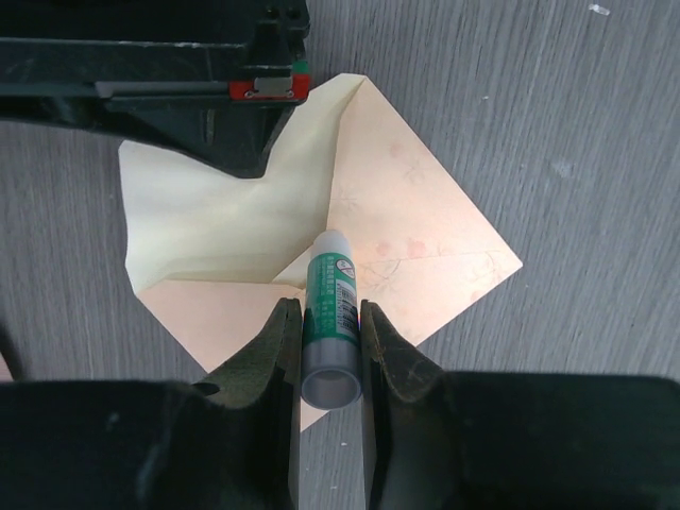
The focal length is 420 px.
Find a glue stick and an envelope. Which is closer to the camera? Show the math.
Glue stick: at (332, 355), depth ≈ 12.2 cm
Envelope: at (218, 241), depth ≈ 21.7 cm
Compare the depths: 12.2 < 21.7
Closer: glue stick
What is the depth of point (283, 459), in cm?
9.1
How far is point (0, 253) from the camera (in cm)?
23.5
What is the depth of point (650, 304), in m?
0.20
